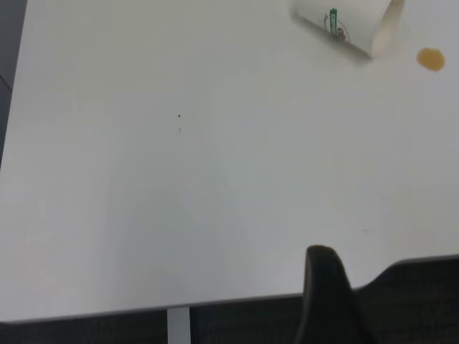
> If you tore the picture into two strips with a vertical tear separating the cup from the stain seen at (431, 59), which strip would the stain be on, the right or left strip?
right
> Left or right: which direction should I push the stain to close its gap with the photo's centre line?
left
> If the camera pans right, will the cup drift toward the middle of the frame?
yes
